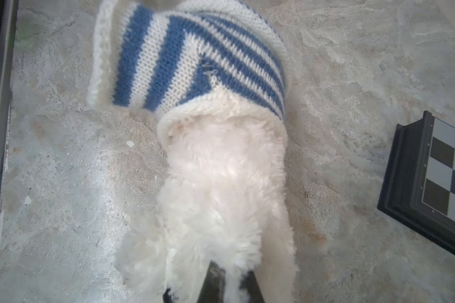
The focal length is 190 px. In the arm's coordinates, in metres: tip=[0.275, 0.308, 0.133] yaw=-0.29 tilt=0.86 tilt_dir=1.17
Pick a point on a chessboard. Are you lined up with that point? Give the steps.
Chessboard: pixel (443, 193)
Going straight down, the gripper lands at: (208, 241)
Error right in the image ≈ 0.251 m
Error up in the image ≈ 0.044 m
Image right, in the arm's axes = (cos(yaw), sin(yaw)) = (cos(-0.29), sin(-0.29)) = (0.958, -0.286)
Image up, in the arm's axes = (-sin(yaw), cos(yaw)) = (0.286, 0.958)
Move = error right · image right + error up · image up = 0.251 · (0.958, -0.286) + 0.044 · (0.286, 0.958) = (0.253, -0.030) m
Target = tip + move = (0.275, 0.308) + (0.253, -0.030) = (0.528, 0.278) m
Length of the move = √(0.253² + (-0.030)²) = 0.255 m
Lined up (within 0.02 m)? 0.255 ≥ 0.02, so no
